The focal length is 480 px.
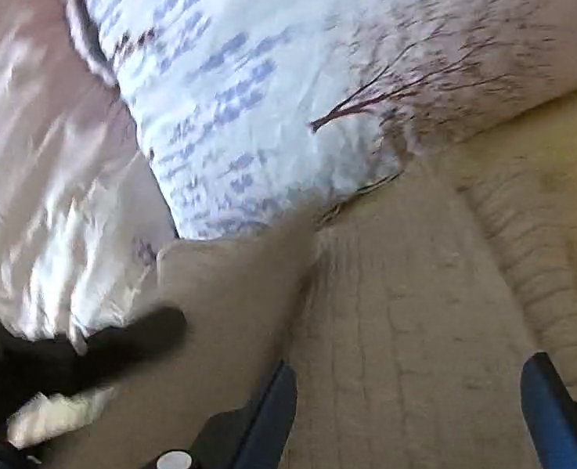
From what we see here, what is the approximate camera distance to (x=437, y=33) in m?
0.218

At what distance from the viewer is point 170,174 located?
0.327m

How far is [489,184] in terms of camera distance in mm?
210

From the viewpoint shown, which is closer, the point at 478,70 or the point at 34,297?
the point at 478,70

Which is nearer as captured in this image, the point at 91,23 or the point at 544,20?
the point at 544,20

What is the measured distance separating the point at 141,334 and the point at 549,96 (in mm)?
230

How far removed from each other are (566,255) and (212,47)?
0.729 ft

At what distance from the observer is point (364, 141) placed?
0.260 metres

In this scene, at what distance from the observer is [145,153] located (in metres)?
0.347

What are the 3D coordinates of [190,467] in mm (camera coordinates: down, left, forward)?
(40, 19, 78)

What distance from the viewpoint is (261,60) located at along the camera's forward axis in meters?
0.260

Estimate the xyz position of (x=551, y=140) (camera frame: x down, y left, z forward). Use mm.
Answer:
(-51, -135, 222)

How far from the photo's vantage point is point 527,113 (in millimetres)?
249

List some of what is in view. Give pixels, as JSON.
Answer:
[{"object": "sweater", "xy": [411, 441]}]

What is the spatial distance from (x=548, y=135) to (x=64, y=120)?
0.358m

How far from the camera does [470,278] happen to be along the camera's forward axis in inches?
6.93

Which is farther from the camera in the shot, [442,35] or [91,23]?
[91,23]

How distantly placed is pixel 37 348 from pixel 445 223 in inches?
6.92
